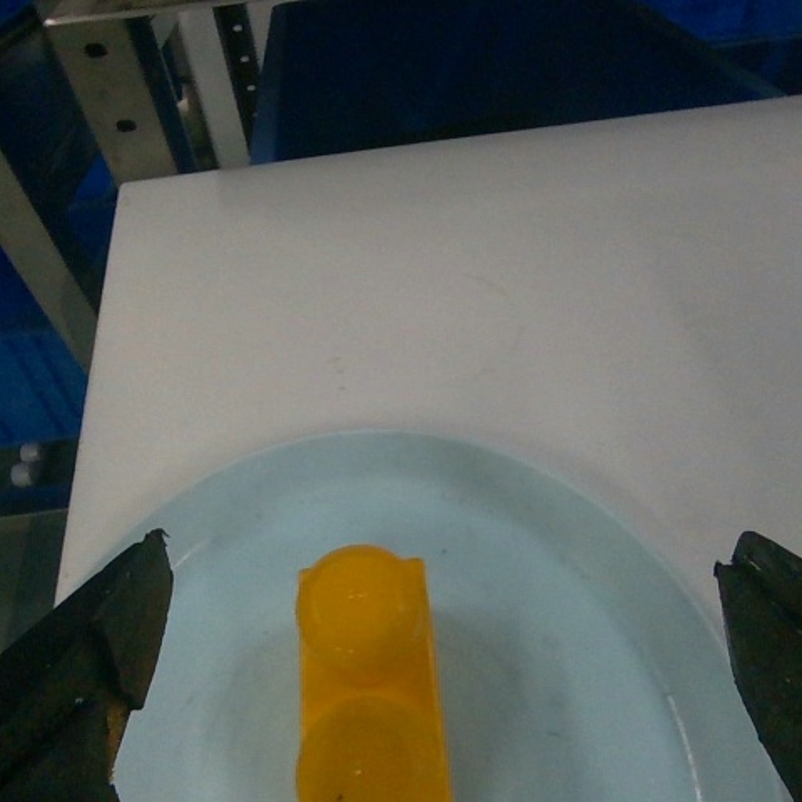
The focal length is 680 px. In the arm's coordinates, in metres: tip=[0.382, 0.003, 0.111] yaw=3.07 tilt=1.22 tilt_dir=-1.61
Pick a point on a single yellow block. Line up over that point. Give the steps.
Single yellow block: pixel (366, 677)
Going straight down, the gripper lands at: (447, 683)
Error right in the picture ≈ -0.016 m
Error up in the picture ≈ -0.001 m
Picture right, in the arm's axes = (cos(yaw), sin(yaw)) = (cos(3.07), sin(3.07)) = (-0.997, 0.072)
Picture up, in the arm's axes = (-sin(yaw), cos(yaw)) = (-0.072, -0.997)
Move = error right * picture right + error up * picture up = -0.016 * (-0.997, 0.072) + (-0.001) * (-0.072, -0.997) = (0.016, 0.000) m
Target = tip + move = (0.382, 0.003) + (0.016, 0.000) = (0.398, 0.003) m
Distance to move = sqrt(0.016^2 + 0.000^2) = 0.016 m
Lined up before moving (within 0.02 m)? 0.016 < 0.02, so yes
